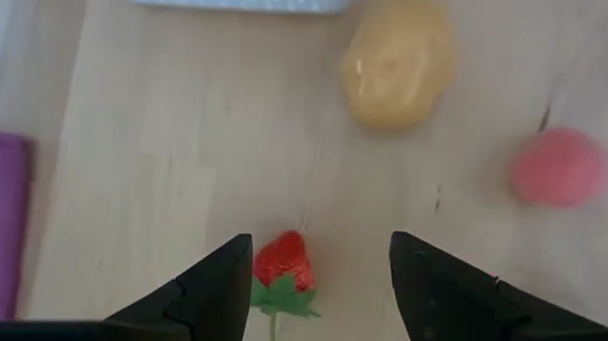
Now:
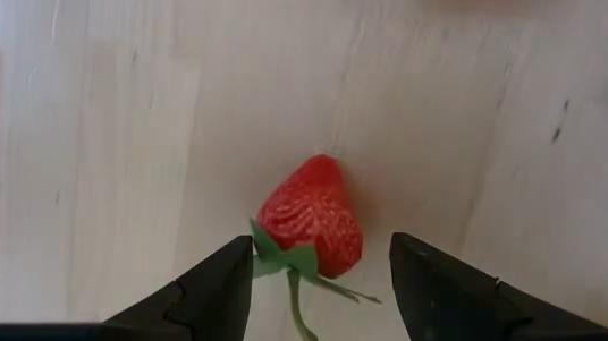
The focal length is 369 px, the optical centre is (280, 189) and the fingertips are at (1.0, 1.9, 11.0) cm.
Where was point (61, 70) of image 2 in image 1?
[114, 172]
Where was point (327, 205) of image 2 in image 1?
[295, 262]
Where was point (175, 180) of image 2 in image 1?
[194, 248]
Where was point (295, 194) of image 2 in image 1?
[274, 254]
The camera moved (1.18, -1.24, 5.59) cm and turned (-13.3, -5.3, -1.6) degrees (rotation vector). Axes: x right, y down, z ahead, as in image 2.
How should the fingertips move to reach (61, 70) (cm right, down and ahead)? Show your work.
In image 1: (114, 172)
Lens distortion: small
Without the rotation = (114, 172) rotated by (13.3, 5.3, 1.6) degrees = (150, 82)
Shift in x = 150 - 61 = 89 px
Pixels from centre = 150 - 280 = -130 px
Depth = (focal length * move right - pixels from centre * move ahead) / shift = (369 * 1.18 - (-130) * 5.59) / 89 = (435.42 - (-726.7)) / 89 = 1162.12 / 89 = 13.1 cm
Right of the camera = (x - centre x) * depth / focal length = (61 - 280) * 13.1 / 369 = -7.8 cm
Down from the camera = (y - centre y) * depth / focal length = (70 - 189) * 13.1 / 369 = -4.2 cm
From the fingertips = (right, down, depth) - fingertips = (-7.8, -4.2, 13.1) - (1.0, 1.9, 11.0) = (-8.8, -6.1, 2.1) cm
Between the fingers? no
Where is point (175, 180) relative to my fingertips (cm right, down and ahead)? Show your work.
In image 1: (194, 248)
Lens distortion: small
Without the rotation = (194, 248) rotated by (13.3, 5.3, 1.6) degrees = (230, 160)
Shift in x = 230 - 175 = 55 px
Pixels from centre = 230 - 280 = -50 px
Depth = (focal length * move right - pixels from centre * move ahead) / shift = (369 * 1.18 - (-50) * 5.59) / 55 = (435.42 - (-279.5)) / 55 = 714.92 / 55 = 13.0 cm
Right of the camera = (x - centre x) * depth / focal length = (175 - 280) * 13.0 / 369 = -3.7 cm
Down from the camera = (y - centre y) * depth / focal length = (180 - 189) * 13.0 / 369 = -0.3 cm
From the fingertips = (right, down, depth) - fingertips = (-3.7, -0.3, 13.0) - (1.0, 1.9, 11.0) = (-4.7, -2.2, 2.0) cm
Between the fingers? no
